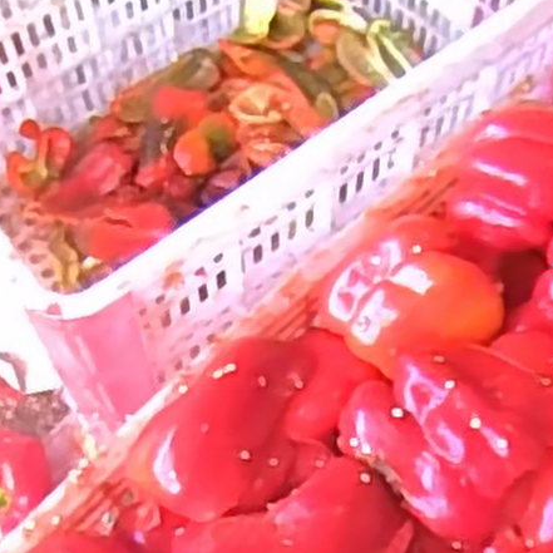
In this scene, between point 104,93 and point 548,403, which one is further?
point 104,93

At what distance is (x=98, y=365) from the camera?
26.29 inches

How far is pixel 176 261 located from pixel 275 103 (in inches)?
14.02

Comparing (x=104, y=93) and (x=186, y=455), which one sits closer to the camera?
(x=186, y=455)

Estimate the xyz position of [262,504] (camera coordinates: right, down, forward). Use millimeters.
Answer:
(-7, 118, 518)

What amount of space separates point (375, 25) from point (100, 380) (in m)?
0.515

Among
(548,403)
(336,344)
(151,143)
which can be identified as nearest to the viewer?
(548,403)

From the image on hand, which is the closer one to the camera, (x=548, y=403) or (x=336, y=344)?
(x=548, y=403)

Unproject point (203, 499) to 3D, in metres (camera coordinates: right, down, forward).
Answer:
(-0.037, 0.114, 0.509)

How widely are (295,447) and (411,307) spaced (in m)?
0.102

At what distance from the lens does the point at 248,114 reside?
0.943 m

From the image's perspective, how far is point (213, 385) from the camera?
0.531 m

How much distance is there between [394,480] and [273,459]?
0.224 ft

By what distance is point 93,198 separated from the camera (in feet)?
3.060

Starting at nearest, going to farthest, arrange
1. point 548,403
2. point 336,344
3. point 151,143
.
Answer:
point 548,403 → point 336,344 → point 151,143

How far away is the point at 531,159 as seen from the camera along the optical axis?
58.9cm

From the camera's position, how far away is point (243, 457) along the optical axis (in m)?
0.517

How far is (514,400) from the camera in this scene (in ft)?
1.669

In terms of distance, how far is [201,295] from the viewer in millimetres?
691

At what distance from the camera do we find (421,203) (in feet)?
2.068

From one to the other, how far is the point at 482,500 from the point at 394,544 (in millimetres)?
48

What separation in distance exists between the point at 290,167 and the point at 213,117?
0.962ft

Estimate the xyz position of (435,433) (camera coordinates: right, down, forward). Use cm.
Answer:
(8.0, 7.9, 50.5)
